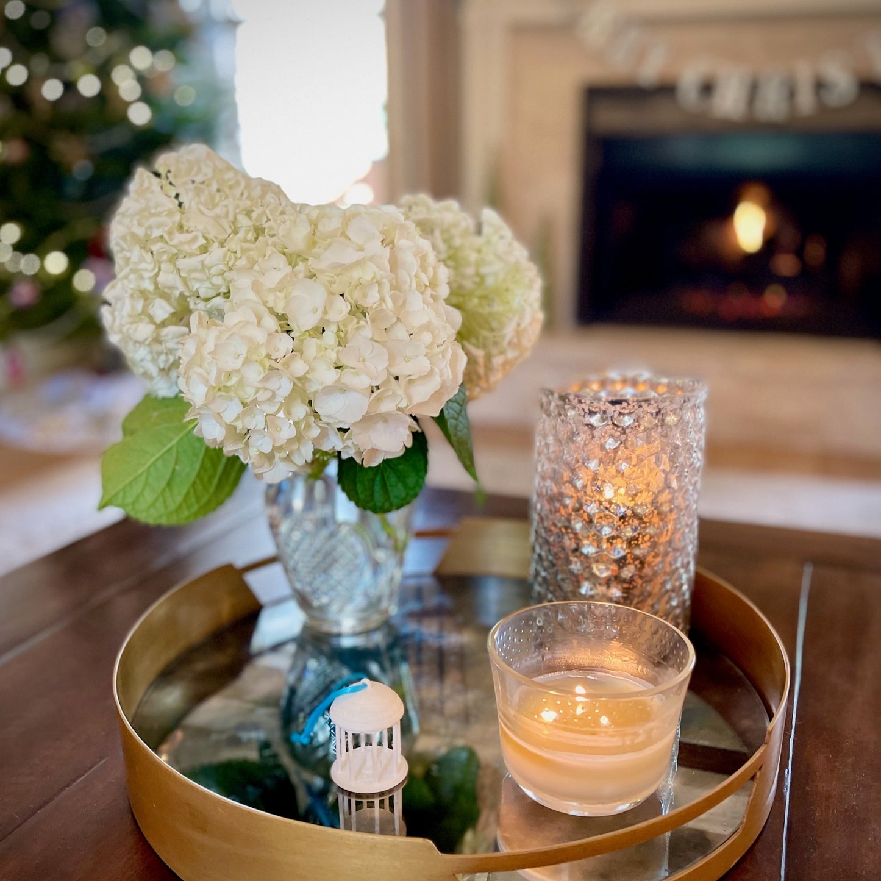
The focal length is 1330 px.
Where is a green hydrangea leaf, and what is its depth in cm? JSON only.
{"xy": [166, 467], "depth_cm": 84.4}
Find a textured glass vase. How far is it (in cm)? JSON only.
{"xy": [619, 493], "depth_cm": 85.2}
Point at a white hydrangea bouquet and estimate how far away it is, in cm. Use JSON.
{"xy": [299, 336], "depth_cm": 73.0}
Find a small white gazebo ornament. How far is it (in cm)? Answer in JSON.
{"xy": [368, 739], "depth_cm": 81.1}
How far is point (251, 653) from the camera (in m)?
0.95
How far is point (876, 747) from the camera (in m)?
0.81
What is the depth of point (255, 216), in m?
0.78
